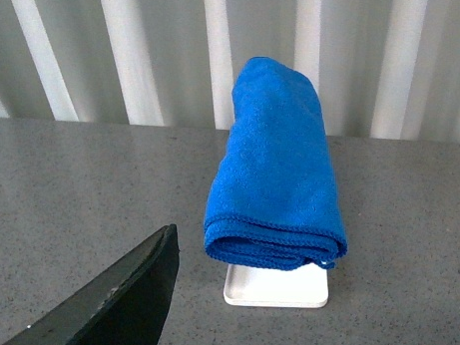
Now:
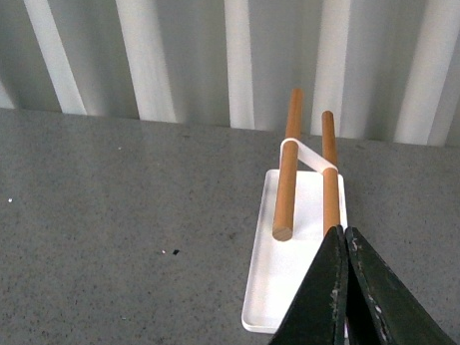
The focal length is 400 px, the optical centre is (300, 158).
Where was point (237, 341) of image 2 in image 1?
[220, 314]
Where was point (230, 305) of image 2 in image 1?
[213, 284]
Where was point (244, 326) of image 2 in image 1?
[227, 301]
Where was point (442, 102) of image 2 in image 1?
[411, 98]
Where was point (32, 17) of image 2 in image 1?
[25, 29]
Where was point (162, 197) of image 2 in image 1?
[150, 193]
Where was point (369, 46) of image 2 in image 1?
[341, 47]
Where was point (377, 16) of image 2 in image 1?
[347, 20]
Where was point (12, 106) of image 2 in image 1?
[7, 115]
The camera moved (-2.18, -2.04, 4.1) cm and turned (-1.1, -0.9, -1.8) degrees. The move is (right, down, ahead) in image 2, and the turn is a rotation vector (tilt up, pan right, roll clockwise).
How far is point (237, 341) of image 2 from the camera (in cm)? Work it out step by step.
Match in image 1: (220, 314)
Lens distortion: small
With the camera's turn undone = (220, 314) rotated by (1.1, 0.9, 1.8) degrees = (222, 302)
Parallax in y = 302 - 341 = -39 px
Pixels from centre = 302 - 158 = 144 px
Depth = (focal length * move down - pixels from centre * move ahead) / parallax = (400 * (-2.04) - 144 * 4.1) / (-39) = (-816 - 590.4) / (-39) = -1406.4 / (-39) = 36.1 cm
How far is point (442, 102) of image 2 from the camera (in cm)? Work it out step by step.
Match in image 1: (411, 98)
Lens distortion: small
With the camera's turn undone = (411, 98) rotated by (1.1, 0.9, 1.8) degrees = (420, 93)
Parallax in x = 420 - 442 = -22 px
Pixels from centre = 420 - 300 = 120 px
Depth = (focal length * move right - pixels from centre * move ahead) / parallax = (400 * (-2.18) - 120 * 4.1) / (-22) = (-872 - 492) / (-22) = -1364 / (-22) = 62.0 cm
